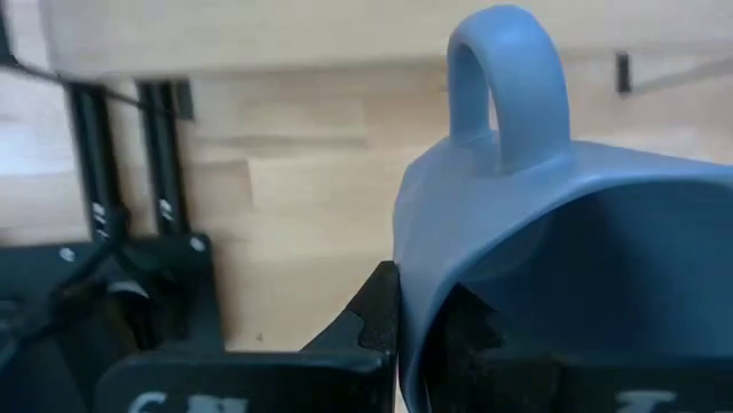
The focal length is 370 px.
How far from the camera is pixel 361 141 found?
337mm

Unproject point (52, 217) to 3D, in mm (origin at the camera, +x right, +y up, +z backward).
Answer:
(-271, -6, -313)

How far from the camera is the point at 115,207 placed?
1.022ft

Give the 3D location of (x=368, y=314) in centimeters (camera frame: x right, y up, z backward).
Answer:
(0.0, -2.0, -7.1)

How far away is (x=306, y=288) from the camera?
0.35 m

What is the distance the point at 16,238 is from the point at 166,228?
12.7 cm

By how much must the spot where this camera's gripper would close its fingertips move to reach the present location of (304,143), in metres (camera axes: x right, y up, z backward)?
(-0.069, 0.079, -0.223)

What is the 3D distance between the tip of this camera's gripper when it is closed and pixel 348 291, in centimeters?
25.5

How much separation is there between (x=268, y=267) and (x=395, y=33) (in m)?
0.24

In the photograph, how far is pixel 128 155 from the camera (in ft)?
1.03

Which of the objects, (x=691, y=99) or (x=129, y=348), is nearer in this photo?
(x=129, y=348)

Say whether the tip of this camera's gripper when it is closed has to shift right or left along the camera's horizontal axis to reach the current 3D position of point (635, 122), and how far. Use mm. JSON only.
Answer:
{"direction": "right", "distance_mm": 251}

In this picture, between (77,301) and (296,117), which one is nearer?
(77,301)

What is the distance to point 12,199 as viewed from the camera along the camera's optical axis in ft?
1.00

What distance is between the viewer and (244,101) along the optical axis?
322 millimetres

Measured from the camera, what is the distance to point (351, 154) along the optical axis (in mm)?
337

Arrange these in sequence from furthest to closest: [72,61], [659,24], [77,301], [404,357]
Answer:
[659,24] → [72,61] → [77,301] → [404,357]

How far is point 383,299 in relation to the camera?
0.08m

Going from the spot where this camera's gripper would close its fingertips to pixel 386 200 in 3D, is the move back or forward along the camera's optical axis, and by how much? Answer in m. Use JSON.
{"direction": "forward", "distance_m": 0.237}

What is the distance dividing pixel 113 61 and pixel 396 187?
261 mm

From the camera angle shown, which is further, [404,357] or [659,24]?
[659,24]

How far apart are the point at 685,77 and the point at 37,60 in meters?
0.58

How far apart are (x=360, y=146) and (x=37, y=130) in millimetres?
265

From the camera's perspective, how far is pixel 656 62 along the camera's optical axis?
35.5cm

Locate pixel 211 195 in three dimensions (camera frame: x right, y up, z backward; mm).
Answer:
(-142, 13, -332)

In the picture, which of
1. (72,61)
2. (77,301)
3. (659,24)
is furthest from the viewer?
(659,24)

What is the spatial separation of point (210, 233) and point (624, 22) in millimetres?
434
